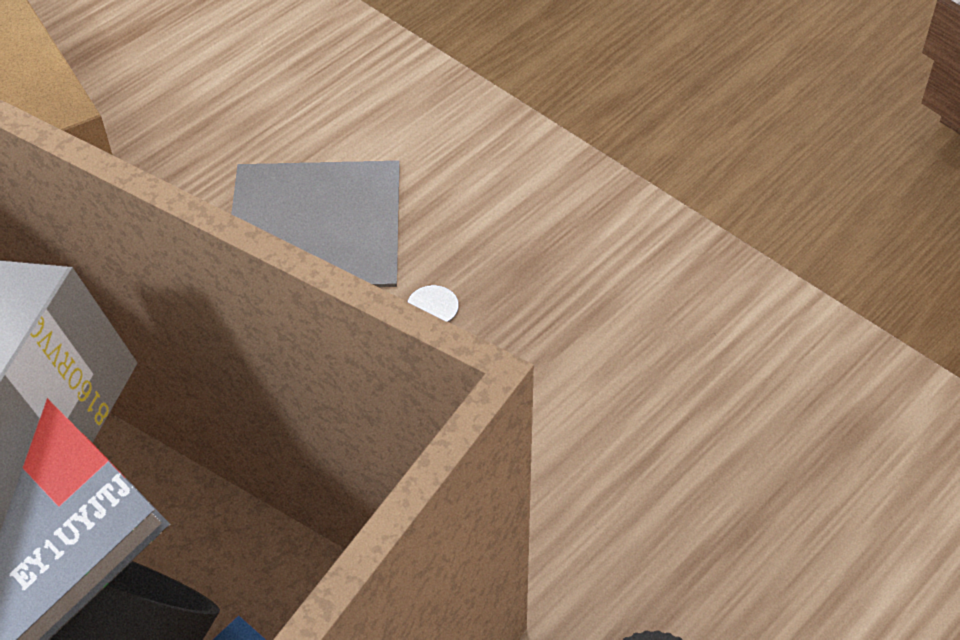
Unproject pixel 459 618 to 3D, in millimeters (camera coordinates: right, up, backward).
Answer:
(-7, -98, -475)

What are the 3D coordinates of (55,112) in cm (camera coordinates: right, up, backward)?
(-20.1, 9.8, -68.2)

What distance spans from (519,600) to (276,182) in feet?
0.90

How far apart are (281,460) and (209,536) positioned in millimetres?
56

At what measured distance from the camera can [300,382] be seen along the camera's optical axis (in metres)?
0.50

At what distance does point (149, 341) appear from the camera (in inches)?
21.61

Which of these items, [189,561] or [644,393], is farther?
[644,393]

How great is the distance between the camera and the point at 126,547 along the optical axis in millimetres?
436

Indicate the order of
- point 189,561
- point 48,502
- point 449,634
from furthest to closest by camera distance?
point 189,561, point 449,634, point 48,502

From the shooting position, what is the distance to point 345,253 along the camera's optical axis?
68.2 centimetres

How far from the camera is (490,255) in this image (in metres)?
0.68

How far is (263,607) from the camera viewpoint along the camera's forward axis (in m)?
0.56

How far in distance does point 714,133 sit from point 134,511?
5.209 ft

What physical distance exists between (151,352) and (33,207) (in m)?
0.07

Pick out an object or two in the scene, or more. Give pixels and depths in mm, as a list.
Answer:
- tile [328,211]: 699 mm

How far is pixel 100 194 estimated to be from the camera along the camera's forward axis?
0.49m

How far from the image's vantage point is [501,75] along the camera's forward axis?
2.00 meters

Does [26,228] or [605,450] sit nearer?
[26,228]
